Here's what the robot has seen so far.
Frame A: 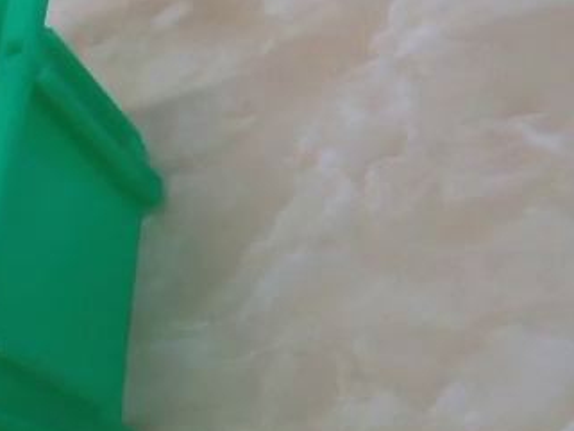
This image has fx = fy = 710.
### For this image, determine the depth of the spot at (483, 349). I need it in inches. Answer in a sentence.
It's about 7.2 in away.

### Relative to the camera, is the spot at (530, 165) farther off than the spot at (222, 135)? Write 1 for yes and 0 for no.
0

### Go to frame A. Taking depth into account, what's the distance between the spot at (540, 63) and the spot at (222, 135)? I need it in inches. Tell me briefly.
Looks like 4.3 in.

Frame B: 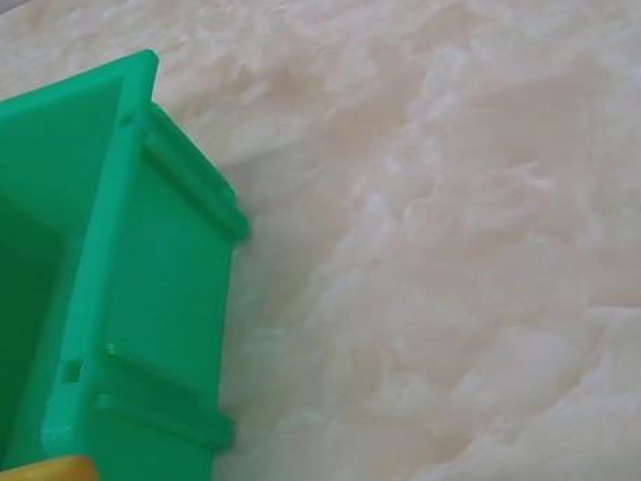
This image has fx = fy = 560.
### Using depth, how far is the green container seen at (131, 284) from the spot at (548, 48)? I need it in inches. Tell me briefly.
About 7.7 in.

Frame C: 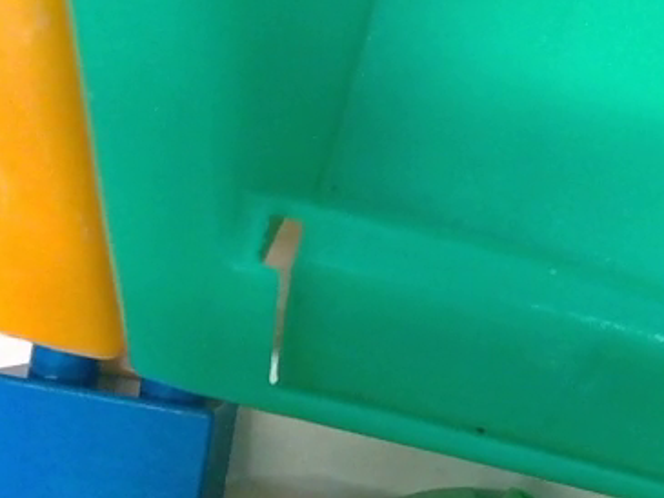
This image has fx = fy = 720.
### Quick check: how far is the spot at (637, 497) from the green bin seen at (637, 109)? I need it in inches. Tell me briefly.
Looks like 2.3 in.

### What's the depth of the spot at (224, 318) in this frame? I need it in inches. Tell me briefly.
Roughly 2.6 in from the viewpoint.

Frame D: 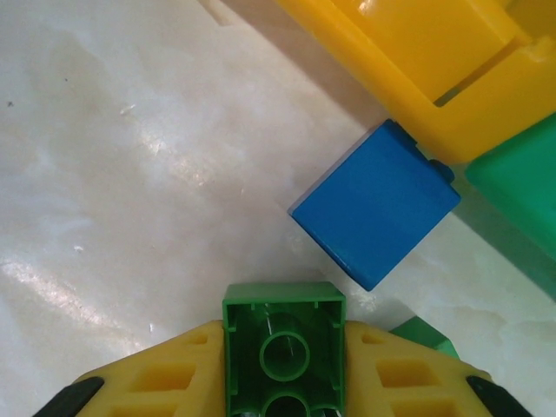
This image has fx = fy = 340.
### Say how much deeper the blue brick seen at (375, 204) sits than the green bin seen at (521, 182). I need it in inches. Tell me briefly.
by 0.8 in

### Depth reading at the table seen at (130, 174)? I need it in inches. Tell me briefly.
Around 4.1 in.

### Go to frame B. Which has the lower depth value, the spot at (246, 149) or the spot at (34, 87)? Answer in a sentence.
It's the spot at (246, 149).

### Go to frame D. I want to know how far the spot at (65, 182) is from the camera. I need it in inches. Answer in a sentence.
It's 4.0 in away.

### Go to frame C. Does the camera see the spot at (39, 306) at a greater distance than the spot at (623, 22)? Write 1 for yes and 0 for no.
0

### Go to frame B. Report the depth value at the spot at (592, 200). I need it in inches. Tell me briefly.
7.6 in or so.

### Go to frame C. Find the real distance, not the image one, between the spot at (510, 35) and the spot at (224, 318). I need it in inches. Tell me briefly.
Roughly 2.6 in.

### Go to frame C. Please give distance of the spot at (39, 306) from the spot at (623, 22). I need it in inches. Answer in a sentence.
The distance is about 3.4 in.

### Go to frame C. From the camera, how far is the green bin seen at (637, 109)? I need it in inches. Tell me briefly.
Close to 4.0 in.

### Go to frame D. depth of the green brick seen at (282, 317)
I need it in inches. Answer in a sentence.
That's 3.6 in.

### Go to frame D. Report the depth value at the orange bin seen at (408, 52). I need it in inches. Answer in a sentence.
Its depth is about 2.8 in.

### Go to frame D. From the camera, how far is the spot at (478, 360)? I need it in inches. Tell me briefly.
Roughly 4.5 in.

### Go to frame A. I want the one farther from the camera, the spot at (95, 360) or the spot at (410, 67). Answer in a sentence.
The spot at (410, 67) is more distant.

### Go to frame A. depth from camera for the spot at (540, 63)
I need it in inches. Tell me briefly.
Close to 8.8 in.

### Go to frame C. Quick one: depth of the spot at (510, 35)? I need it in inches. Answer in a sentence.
It's roughly 4.1 in from the lens.

